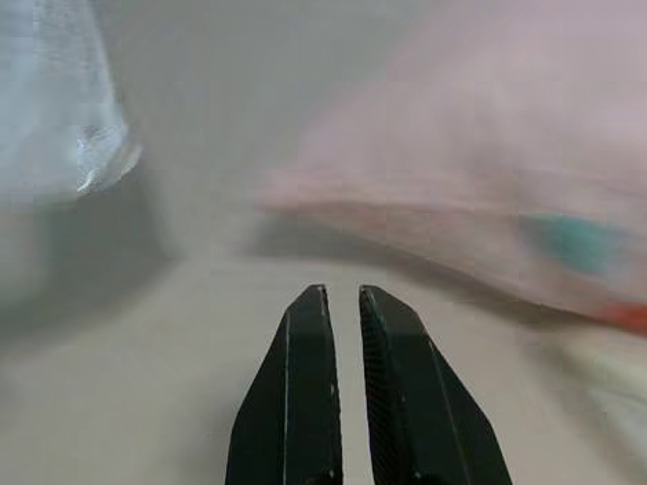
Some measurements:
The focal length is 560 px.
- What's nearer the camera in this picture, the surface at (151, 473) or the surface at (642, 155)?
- The surface at (642, 155).
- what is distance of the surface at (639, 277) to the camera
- 26 centimetres.
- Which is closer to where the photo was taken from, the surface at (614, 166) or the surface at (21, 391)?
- The surface at (614, 166).
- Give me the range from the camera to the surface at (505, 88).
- 26 centimetres.
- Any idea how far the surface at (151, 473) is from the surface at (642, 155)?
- 31 centimetres.
